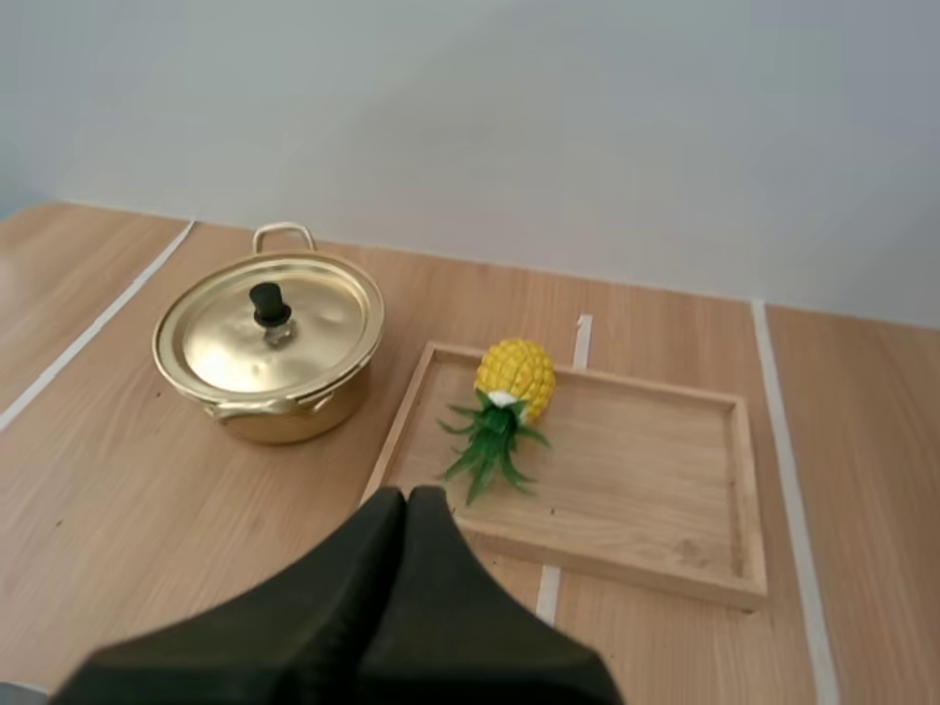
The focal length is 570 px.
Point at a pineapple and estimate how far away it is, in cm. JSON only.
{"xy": [513, 379], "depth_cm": 40.6}
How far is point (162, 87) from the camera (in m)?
0.536
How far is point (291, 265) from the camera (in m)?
0.482
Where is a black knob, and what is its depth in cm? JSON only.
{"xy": [268, 304], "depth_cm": 41.2}
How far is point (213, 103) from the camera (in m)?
0.536
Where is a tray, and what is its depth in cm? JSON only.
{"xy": [705, 501], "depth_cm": 40.0}
